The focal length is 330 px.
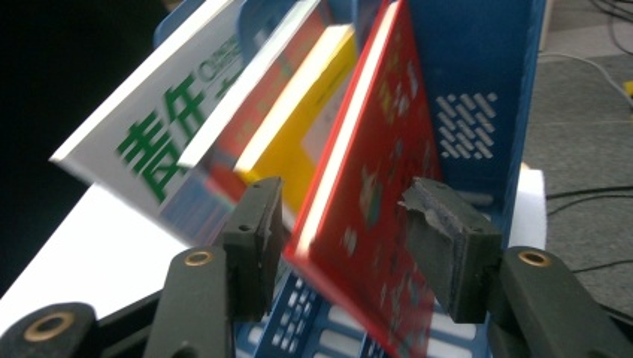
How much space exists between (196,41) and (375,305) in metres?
0.222

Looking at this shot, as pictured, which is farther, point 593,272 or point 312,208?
point 593,272

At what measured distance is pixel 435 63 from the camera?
0.878 feet

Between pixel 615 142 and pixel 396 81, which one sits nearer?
pixel 396 81

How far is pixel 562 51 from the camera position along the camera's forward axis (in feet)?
4.245

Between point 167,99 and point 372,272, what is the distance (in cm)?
18.6

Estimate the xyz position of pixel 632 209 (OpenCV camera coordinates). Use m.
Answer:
(0.859, 0.082, 0.877)

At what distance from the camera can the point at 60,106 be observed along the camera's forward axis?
1137mm

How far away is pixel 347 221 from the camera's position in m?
0.137

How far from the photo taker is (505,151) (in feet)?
1.036

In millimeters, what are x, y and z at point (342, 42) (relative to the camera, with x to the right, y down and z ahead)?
(20, -100, 237)

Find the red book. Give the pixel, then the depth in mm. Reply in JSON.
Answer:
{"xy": [373, 185], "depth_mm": 164}

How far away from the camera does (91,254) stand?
0.546 metres

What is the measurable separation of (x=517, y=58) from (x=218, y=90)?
9.10 inches

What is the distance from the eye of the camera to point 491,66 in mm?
251

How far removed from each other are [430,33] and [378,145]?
0.445ft

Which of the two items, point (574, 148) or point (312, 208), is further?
point (574, 148)

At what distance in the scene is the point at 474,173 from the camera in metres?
0.358
